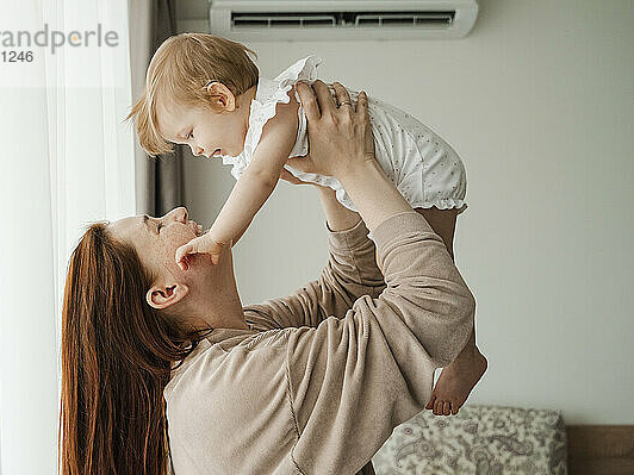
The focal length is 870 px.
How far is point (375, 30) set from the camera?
3.25 m

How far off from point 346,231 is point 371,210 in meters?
0.37

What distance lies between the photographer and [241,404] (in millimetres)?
1143

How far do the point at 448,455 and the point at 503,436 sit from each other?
0.22m

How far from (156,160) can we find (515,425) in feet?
5.24

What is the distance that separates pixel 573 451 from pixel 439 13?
5.71 ft

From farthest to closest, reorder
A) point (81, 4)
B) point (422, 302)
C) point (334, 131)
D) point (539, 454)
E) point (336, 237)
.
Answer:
point (539, 454) → point (81, 4) → point (336, 237) → point (334, 131) → point (422, 302)

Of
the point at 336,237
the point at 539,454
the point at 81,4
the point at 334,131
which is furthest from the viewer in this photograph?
the point at 539,454

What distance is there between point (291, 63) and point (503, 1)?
85 centimetres

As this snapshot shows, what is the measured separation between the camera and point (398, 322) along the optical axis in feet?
3.68

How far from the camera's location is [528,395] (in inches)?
133

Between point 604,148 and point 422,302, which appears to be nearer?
point 422,302

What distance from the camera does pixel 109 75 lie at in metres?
2.26

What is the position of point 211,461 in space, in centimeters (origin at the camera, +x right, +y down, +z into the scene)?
(-14, 31, 119)

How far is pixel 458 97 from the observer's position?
3.37 m

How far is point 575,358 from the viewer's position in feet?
11.2

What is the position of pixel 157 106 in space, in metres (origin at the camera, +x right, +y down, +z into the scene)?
(-0.27, -0.22, 1.47)

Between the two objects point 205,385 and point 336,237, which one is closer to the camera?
point 205,385

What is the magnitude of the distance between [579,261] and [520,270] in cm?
24

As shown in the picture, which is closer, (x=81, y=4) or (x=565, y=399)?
(x=81, y=4)

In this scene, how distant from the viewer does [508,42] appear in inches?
133

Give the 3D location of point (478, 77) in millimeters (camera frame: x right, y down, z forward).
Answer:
(624, -617, 3374)

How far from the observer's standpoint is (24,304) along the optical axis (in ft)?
4.81
